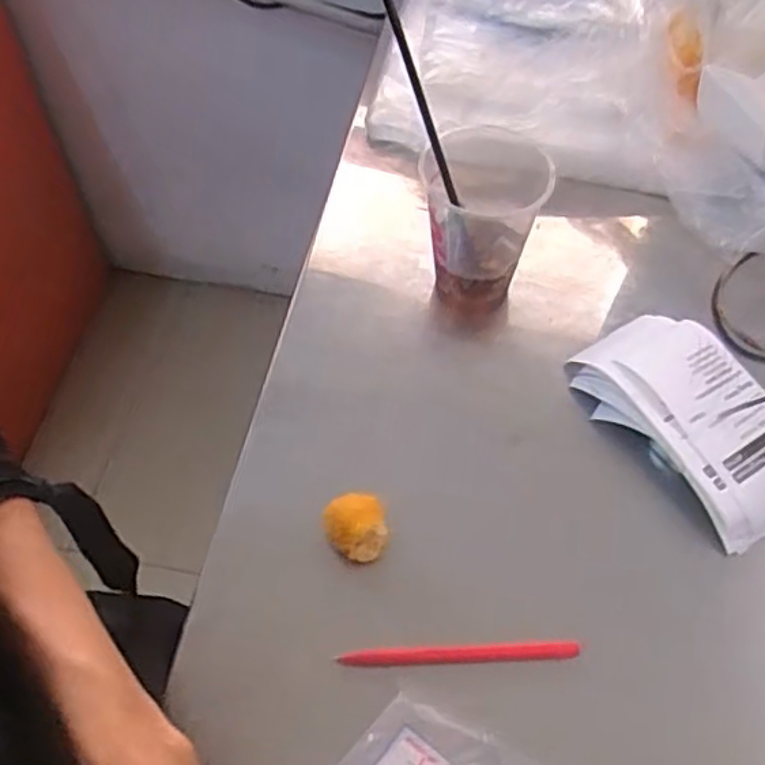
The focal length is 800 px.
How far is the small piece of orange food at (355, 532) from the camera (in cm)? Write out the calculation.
Opposite edges: (355, 492), (355, 563)
True size ~ 4.3 cm
Size in pixels = 563 - 492 = 71 px
Depth = focal length * true size / size in pixels = 800 * 4.3 / 71 = 48.5 cm
